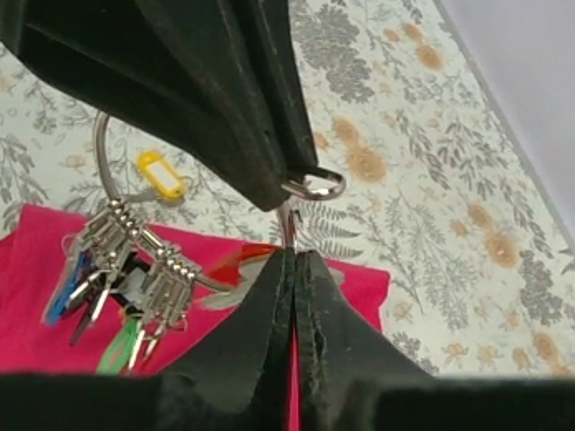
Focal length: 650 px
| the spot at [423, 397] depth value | 3.4 cm |
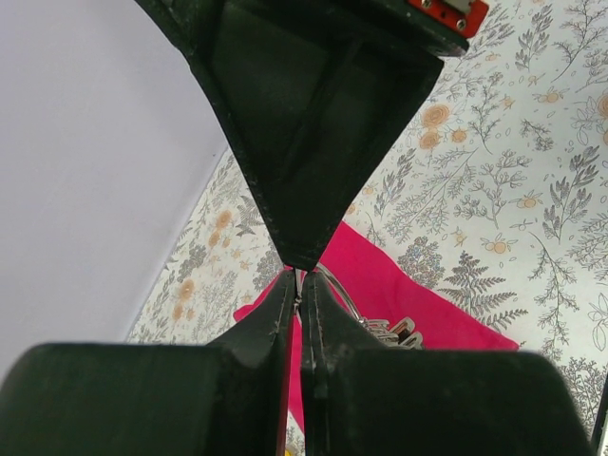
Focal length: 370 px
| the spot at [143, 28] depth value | 67.1 cm |
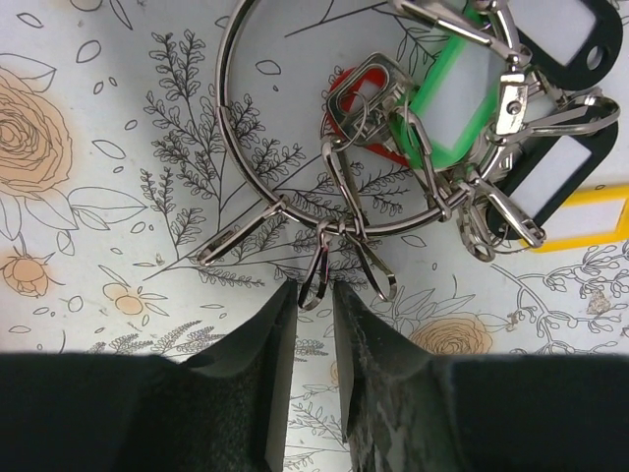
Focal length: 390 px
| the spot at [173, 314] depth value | 15.7 cm |
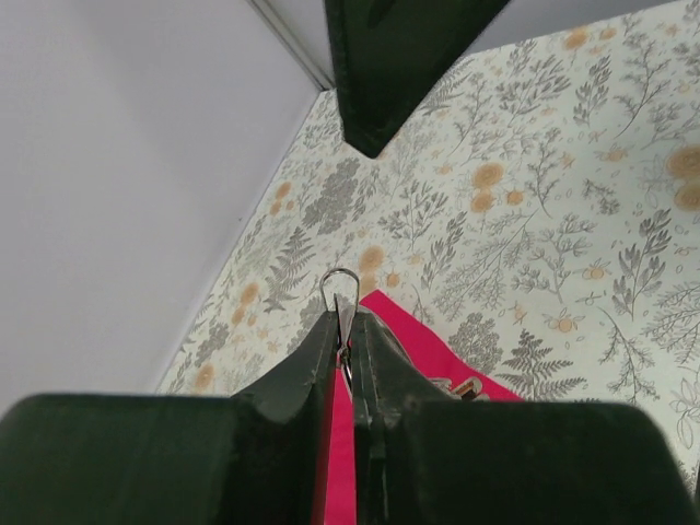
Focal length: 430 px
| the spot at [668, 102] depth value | 43.4 cm |
